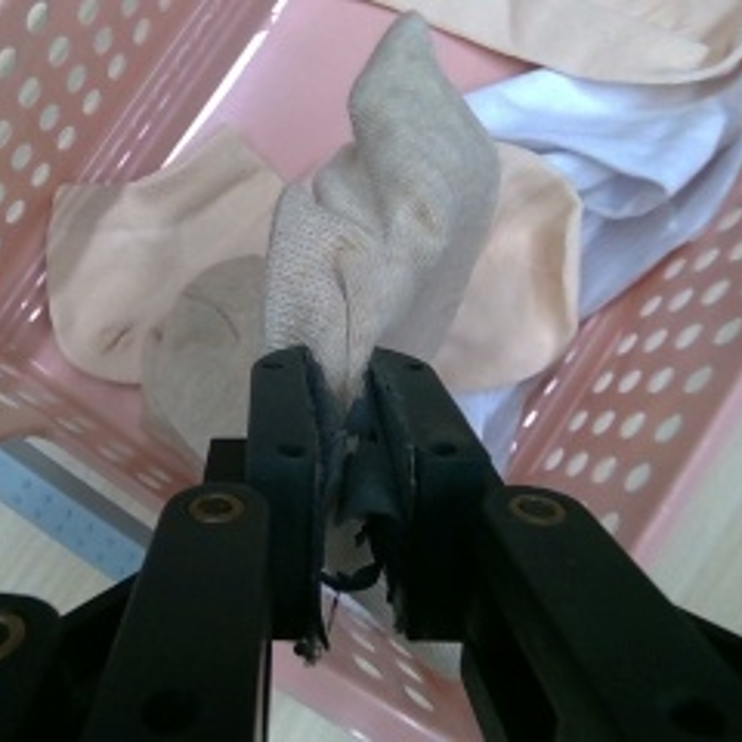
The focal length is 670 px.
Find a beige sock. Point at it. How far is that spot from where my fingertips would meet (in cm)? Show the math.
Where the fingertips would meet: pixel (335, 415), depth ~ 11.4 cm
Beige sock: pixel (140, 233), depth ~ 23.4 cm
Ahead = object depth - fingertip depth = 23.4 - 11.4 = 12.0 cm
Right of the fingertips ~ -5.8 cm
Down from the fingertips ~ -5.6 cm
Distance = sqrt(ahead**2 + right**2 + down**2) = sqrt(12.0**2 + (-5.8)**2 + (-5.6)**2) = 14.5 cm
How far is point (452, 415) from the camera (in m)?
0.089
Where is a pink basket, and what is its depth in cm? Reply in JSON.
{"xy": [66, 91], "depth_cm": 20.9}
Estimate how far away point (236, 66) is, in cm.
24.6
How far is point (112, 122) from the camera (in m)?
0.238
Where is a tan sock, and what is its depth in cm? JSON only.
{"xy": [381, 233], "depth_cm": 12.3}
